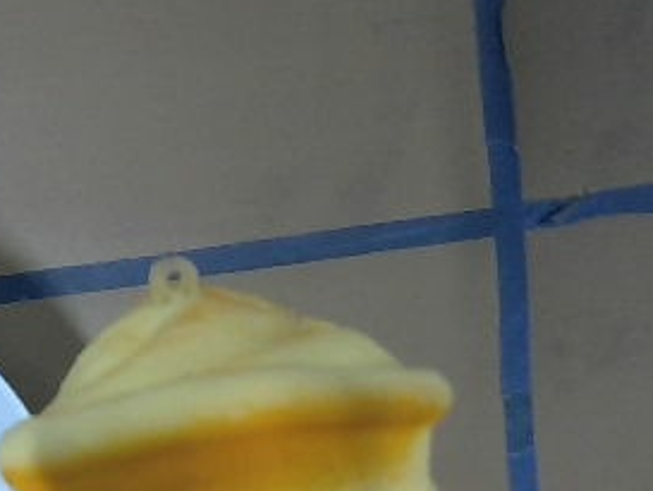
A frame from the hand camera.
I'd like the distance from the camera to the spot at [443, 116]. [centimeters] approx. 37.6 centimeters
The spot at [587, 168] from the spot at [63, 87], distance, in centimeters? approx. 17.5 centimeters
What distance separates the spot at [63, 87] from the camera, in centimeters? approx. 35.7 centimeters
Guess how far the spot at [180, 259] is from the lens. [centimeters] approx. 37.5 centimeters
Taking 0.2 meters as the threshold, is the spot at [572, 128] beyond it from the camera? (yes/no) yes
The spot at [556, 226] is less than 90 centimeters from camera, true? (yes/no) yes
